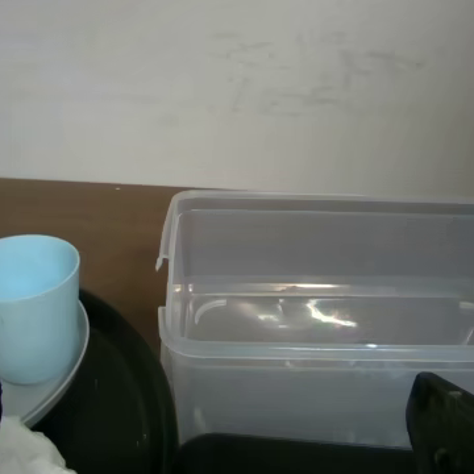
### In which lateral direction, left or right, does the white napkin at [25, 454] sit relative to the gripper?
left

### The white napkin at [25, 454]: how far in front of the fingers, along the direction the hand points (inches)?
about 2.9 inches

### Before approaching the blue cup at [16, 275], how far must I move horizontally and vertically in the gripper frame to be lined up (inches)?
5.2 inches to the left, 3.1 inches down

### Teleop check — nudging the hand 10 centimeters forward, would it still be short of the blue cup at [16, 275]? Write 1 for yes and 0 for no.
1

